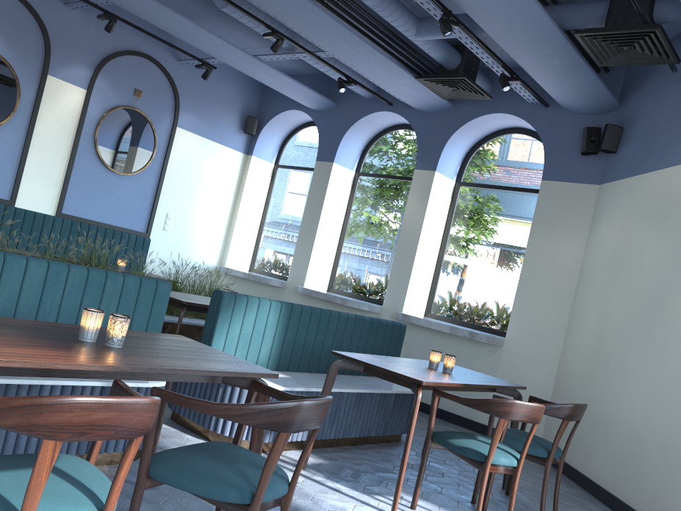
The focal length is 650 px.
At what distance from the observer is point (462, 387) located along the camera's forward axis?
14.1ft

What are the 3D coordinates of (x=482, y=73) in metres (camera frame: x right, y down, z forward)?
(1.54, -1.98, 7.10)

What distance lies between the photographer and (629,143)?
5944 millimetres

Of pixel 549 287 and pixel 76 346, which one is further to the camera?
pixel 549 287

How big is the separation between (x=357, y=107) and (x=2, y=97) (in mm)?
4127

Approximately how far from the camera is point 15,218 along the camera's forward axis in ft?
23.7

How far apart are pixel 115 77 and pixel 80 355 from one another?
21.6 feet

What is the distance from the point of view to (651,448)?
4.56m

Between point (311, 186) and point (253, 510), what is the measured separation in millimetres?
6867

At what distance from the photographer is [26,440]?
295cm

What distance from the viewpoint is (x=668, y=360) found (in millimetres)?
4614

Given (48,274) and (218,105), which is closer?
(48,274)

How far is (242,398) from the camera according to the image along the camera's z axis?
13.4 feet

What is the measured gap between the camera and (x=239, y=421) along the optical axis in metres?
2.06

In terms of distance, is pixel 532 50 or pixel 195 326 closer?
pixel 532 50

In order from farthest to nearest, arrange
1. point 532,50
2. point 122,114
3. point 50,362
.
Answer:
point 122,114 > point 532,50 > point 50,362

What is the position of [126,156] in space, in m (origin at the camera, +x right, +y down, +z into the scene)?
(-2.69, -1.25, 8.20)

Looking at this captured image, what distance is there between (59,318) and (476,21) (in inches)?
150

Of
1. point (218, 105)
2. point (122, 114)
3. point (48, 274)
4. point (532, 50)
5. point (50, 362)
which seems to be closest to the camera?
point (50, 362)

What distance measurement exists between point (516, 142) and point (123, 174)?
4.81 meters

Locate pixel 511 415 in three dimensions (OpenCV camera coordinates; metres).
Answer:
(0.91, 0.85, 3.47)

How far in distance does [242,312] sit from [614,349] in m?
3.11

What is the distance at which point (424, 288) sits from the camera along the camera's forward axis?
25.5 feet
